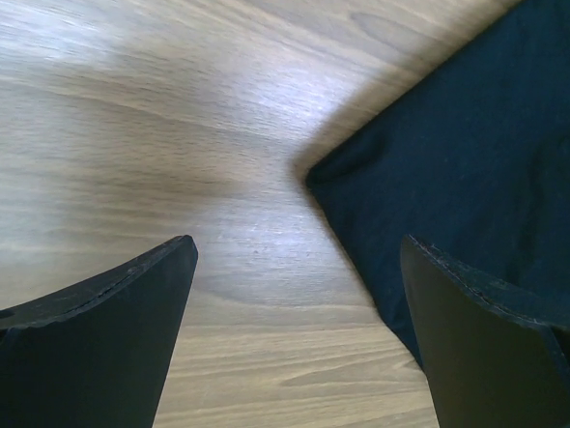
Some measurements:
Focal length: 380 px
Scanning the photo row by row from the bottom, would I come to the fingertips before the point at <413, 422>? No.
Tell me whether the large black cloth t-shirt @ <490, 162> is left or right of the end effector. Right, no doubt.
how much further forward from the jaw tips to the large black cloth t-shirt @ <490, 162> Approximately 9.6cm.
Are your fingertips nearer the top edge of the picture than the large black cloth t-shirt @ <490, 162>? No.
